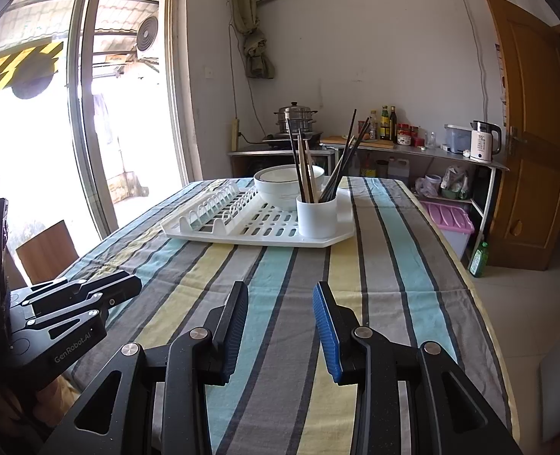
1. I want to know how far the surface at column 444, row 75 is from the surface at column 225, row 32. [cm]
159.7
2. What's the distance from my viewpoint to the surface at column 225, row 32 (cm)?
121.4
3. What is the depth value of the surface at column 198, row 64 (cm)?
113.7
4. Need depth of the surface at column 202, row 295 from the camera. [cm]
29.2
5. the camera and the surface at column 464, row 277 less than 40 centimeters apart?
Yes.
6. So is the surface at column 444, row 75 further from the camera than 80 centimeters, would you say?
Yes.
